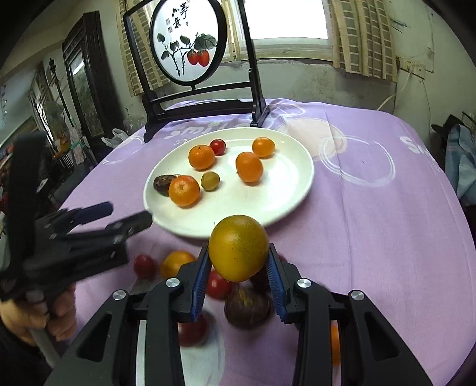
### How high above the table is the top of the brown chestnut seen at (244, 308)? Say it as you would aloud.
two centimetres

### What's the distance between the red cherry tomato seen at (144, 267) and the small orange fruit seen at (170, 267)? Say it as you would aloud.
four centimetres

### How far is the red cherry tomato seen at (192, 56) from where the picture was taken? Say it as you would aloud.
thirty-three centimetres

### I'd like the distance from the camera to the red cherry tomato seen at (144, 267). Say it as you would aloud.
eighteen centimetres

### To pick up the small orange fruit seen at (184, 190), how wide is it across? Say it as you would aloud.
four centimetres

